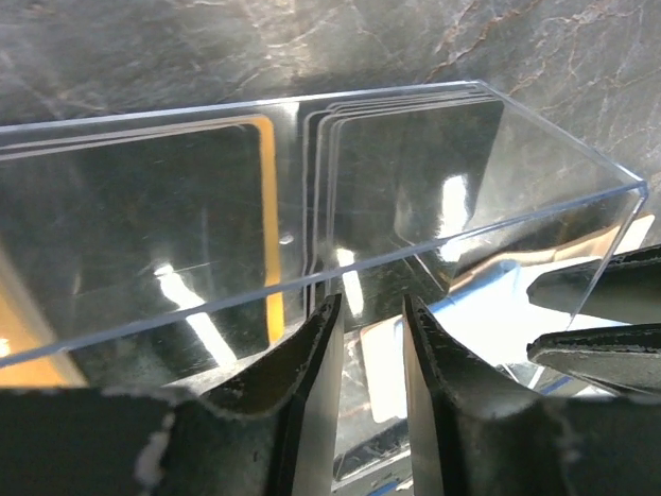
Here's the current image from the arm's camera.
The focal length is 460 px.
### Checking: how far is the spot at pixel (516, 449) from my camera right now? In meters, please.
0.039

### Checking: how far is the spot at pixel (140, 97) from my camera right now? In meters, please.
0.106

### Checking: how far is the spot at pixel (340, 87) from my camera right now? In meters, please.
0.123

